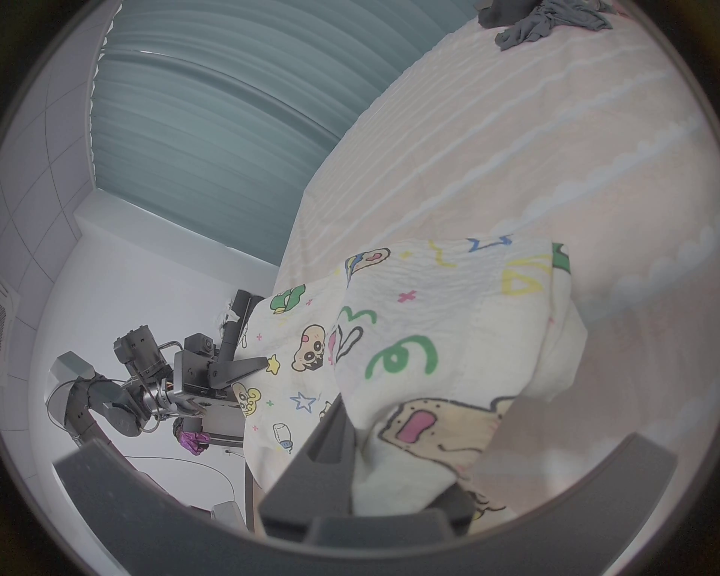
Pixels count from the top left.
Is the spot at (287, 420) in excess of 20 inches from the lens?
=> No
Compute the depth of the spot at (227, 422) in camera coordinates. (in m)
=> About 1.482 metres
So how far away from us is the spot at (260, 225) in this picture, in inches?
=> About 69.9 inches
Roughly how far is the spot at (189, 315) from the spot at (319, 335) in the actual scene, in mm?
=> About 2169 millimetres
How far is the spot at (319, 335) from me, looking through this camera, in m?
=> About 0.197 metres
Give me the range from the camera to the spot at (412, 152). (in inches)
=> About 10.5 inches
